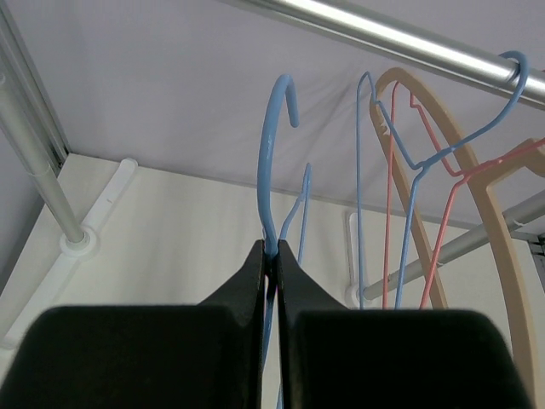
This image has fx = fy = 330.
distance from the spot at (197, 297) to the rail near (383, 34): 51.9cm.
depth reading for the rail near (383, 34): 18.1cm.
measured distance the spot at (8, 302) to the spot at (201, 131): 40.9cm.
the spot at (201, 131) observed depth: 59.2cm.
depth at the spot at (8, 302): 51.4cm.
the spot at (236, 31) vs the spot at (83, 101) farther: The spot at (83, 101).
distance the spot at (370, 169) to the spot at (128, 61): 46.5cm.
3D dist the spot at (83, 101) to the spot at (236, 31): 29.9cm.
